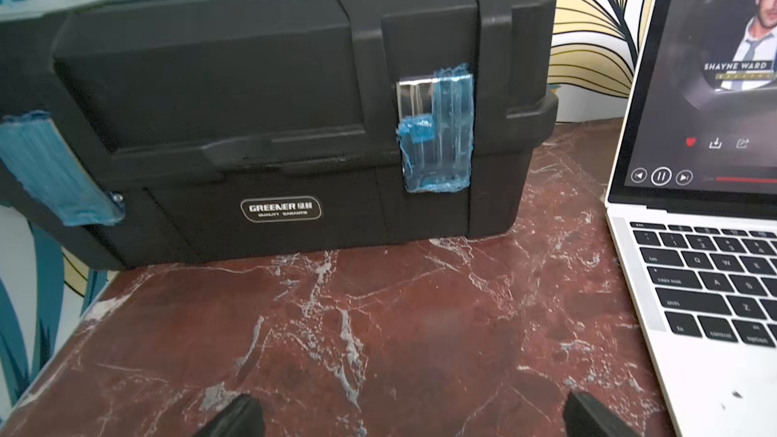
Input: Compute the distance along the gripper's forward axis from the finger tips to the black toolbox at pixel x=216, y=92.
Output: 13.8 cm from the fingertips.
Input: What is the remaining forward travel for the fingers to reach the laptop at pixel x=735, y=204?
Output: 18.4 cm forward.
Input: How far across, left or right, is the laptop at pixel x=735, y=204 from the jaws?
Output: Probably 27.3 cm right.
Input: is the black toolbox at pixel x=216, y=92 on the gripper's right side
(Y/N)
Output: N
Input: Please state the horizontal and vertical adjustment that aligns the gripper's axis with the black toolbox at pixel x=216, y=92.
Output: The gripper should go 11.6 cm left and 6.9 cm up.
